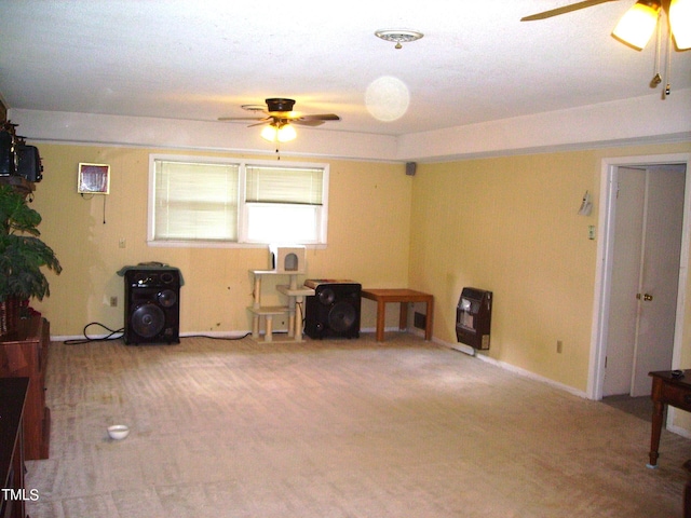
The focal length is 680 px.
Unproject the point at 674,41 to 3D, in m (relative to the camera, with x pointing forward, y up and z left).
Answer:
(2.22, 0.71, -1.07)

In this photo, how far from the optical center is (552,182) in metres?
6.27

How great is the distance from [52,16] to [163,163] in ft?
14.1

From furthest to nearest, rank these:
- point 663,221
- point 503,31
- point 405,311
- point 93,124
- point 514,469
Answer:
point 405,311 → point 93,124 → point 663,221 → point 514,469 → point 503,31

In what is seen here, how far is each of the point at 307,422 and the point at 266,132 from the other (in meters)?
2.61

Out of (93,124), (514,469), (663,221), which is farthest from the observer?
(93,124)

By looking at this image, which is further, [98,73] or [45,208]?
[45,208]

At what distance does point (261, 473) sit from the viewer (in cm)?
394

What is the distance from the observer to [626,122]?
5195mm

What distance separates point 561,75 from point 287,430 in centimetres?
298

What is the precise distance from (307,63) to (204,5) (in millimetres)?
1212

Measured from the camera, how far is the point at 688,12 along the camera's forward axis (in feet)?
6.86

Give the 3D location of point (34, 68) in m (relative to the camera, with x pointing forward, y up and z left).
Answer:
(4.70, 1.31, 2.14)

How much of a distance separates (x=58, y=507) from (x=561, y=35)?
3.43 metres

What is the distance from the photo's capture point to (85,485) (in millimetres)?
3697

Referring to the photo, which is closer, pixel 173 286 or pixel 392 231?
pixel 173 286

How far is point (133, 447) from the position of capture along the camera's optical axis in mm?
4289

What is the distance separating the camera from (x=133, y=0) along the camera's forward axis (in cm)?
304

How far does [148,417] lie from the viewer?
489 cm

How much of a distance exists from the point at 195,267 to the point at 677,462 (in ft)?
17.2

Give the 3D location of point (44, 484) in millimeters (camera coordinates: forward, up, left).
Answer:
(3682, -1213, 1621)

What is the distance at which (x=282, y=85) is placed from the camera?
5.06 meters
